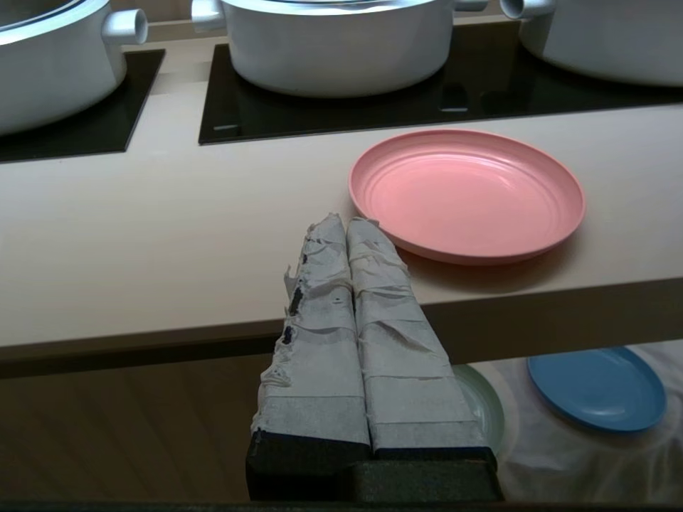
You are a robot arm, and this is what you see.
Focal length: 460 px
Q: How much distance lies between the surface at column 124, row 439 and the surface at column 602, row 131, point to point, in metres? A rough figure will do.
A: 0.59 m
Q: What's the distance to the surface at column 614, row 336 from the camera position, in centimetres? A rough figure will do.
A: 40 cm
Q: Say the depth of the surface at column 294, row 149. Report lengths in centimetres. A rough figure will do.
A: 51 cm
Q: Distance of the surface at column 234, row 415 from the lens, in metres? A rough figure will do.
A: 0.40 m
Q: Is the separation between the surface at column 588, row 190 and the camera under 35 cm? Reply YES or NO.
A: NO
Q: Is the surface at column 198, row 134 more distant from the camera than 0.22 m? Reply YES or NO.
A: YES
